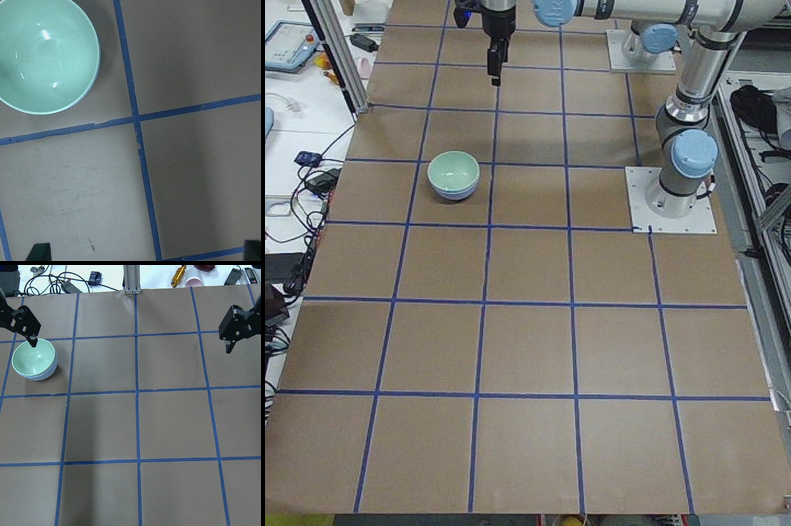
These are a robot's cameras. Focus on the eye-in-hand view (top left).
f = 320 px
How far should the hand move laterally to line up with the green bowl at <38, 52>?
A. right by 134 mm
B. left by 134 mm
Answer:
B
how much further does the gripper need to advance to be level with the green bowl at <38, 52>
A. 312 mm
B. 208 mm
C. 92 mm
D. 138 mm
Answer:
A
